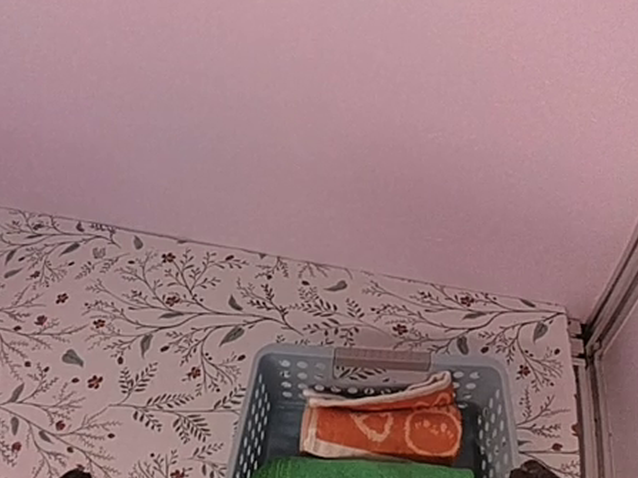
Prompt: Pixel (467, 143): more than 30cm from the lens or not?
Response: yes

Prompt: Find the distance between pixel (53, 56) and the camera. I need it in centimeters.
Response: 48.5cm

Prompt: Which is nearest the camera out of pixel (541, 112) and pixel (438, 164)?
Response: pixel (541, 112)

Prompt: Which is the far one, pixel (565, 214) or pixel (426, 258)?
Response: pixel (426, 258)

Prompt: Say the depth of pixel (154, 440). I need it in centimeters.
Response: 40.7cm

